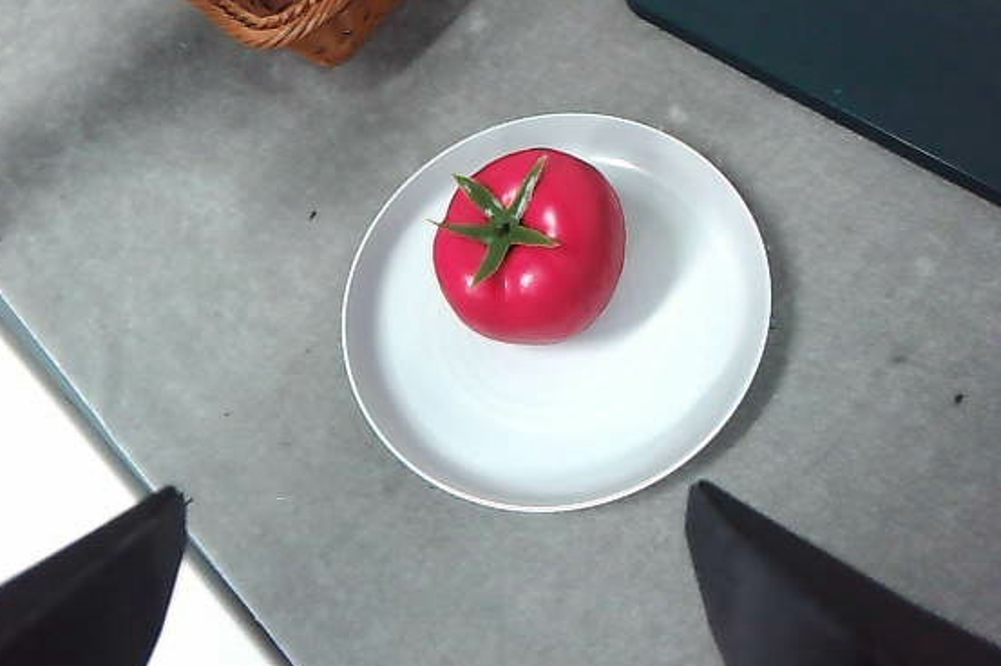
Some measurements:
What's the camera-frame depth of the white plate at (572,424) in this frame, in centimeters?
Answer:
34.4 cm
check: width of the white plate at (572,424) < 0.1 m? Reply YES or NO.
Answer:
NO
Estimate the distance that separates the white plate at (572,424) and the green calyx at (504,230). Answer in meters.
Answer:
0.090 m
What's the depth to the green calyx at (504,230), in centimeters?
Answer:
31.4 cm
